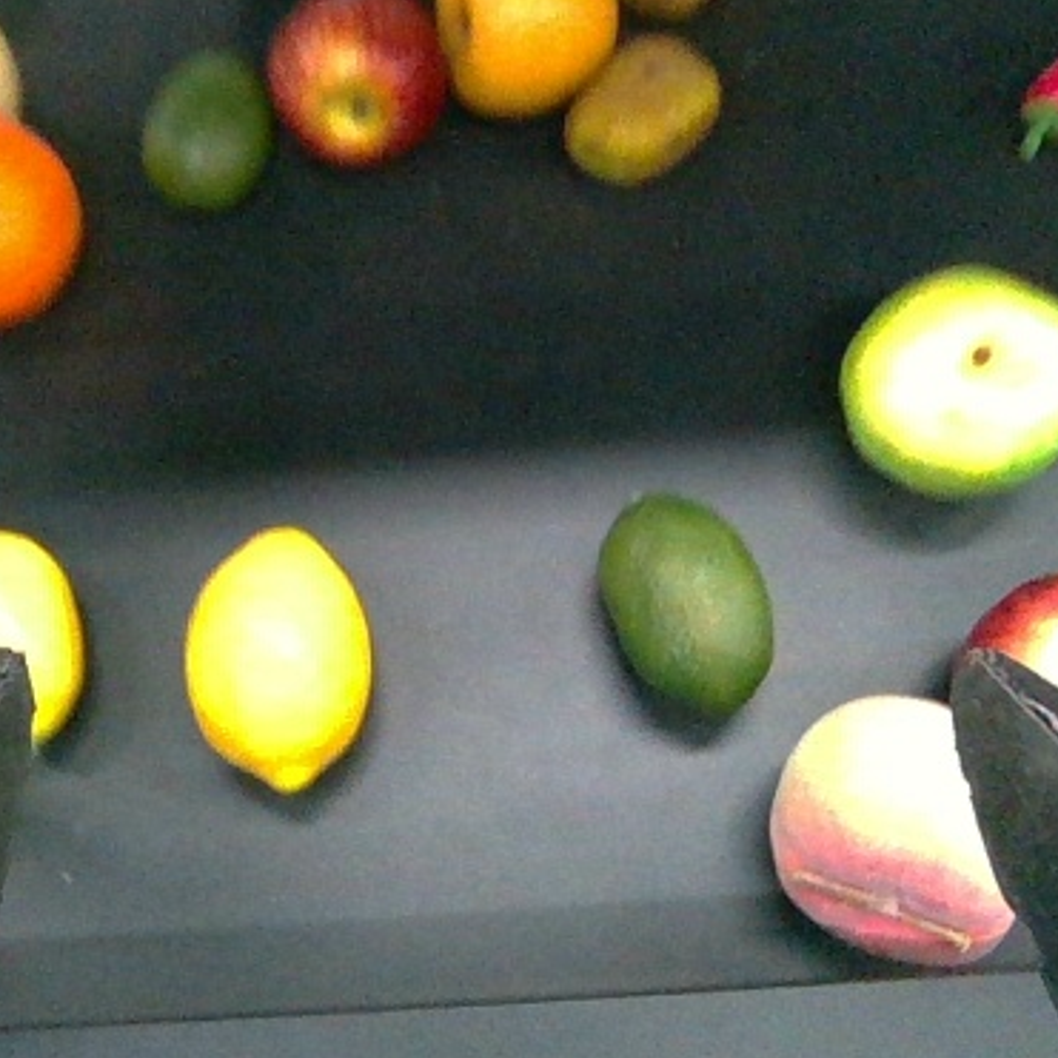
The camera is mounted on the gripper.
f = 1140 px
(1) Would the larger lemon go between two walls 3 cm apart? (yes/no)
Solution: No.
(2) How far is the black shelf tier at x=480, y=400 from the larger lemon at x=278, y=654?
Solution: Somewhere around 15.5 cm.
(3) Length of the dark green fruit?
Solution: Probably 8.4 cm.
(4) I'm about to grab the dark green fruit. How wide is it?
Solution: About 5.6 cm.
